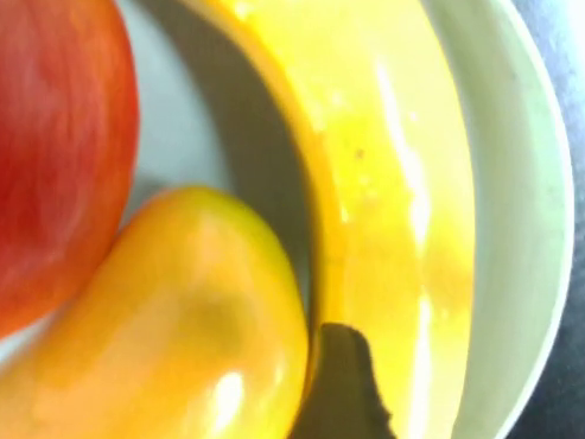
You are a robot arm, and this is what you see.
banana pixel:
[394, 178]
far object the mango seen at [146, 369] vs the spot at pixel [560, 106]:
the spot at pixel [560, 106]
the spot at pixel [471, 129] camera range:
165 millimeters
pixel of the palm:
not visible
